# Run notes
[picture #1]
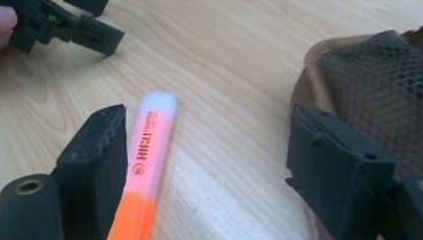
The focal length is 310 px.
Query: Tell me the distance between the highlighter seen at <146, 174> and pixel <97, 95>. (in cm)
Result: 9.4 centimeters.
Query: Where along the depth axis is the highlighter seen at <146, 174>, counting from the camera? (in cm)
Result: 17.2 centimeters.
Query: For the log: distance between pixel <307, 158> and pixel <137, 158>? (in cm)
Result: 11.2 centimeters.
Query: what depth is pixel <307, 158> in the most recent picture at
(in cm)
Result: 9.2 centimeters.
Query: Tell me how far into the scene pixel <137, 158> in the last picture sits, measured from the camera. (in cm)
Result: 17.8 centimeters.
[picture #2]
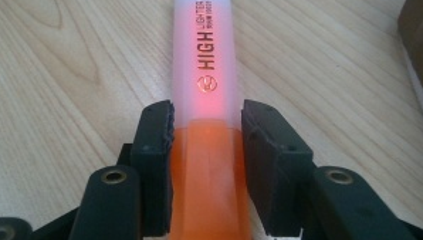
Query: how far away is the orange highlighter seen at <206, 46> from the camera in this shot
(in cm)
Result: 10.7 centimeters.
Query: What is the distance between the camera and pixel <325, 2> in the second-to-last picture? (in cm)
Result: 31.1 centimeters.
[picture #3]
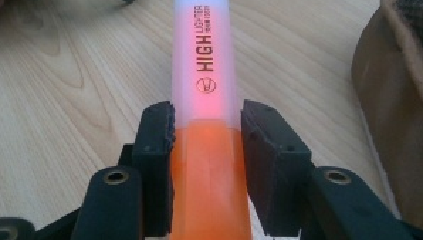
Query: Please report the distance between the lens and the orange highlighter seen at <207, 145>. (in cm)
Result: 9.0 centimeters.
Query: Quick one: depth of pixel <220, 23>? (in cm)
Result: 11.5 centimeters.
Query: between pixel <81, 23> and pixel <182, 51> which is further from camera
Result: Pixel <81, 23>.
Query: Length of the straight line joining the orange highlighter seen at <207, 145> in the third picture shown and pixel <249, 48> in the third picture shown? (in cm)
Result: 12.0 centimeters.
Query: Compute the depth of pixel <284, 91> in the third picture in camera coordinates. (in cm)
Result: 17.5 centimeters.
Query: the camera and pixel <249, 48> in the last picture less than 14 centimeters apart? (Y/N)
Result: N.
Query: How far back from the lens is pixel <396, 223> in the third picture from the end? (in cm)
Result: 7.0 centimeters.
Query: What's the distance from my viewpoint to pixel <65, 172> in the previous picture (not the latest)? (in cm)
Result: 10.5 centimeters.
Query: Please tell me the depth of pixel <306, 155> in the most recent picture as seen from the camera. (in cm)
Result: 7.5 centimeters.
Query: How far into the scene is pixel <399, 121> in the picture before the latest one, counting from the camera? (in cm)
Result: 12.5 centimeters.
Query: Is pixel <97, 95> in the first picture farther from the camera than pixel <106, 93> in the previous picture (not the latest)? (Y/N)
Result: Y.
